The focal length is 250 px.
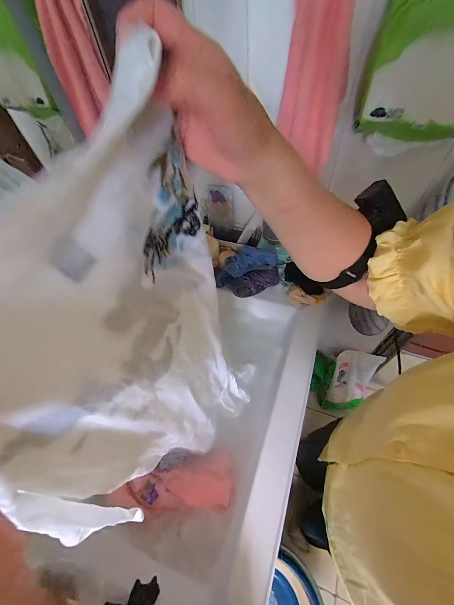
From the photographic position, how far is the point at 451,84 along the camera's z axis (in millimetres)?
359

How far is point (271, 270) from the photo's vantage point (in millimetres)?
683

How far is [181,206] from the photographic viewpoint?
232 mm

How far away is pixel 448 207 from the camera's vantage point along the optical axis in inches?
9.54

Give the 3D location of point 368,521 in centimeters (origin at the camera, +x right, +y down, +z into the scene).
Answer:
(14.6, 22.5, 25.9)

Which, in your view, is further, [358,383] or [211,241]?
[358,383]

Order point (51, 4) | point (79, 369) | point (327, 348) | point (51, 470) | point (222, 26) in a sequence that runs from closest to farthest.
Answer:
point (79, 369) → point (51, 470) → point (51, 4) → point (222, 26) → point (327, 348)

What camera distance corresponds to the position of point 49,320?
0.466ft

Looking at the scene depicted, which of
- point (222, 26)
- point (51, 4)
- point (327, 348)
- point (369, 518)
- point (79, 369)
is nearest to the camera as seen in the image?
point (79, 369)

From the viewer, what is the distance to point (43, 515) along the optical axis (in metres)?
0.180

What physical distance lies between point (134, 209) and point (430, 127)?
0.486 m

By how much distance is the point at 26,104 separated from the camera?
0.604 meters

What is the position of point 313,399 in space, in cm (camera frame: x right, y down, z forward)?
(42.2, 47.7, 123.4)

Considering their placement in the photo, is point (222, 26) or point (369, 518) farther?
point (222, 26)

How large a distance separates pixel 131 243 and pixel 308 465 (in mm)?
1053

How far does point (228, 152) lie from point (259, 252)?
0.480 meters

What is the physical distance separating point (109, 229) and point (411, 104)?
1.585ft

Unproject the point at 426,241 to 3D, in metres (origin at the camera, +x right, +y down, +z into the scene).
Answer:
(0.184, -0.056, 0.233)

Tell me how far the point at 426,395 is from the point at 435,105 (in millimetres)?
439

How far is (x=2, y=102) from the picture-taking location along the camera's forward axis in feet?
2.107

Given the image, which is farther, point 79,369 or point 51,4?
point 51,4

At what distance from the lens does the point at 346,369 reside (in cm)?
113.1

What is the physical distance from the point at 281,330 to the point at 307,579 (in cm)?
78.3
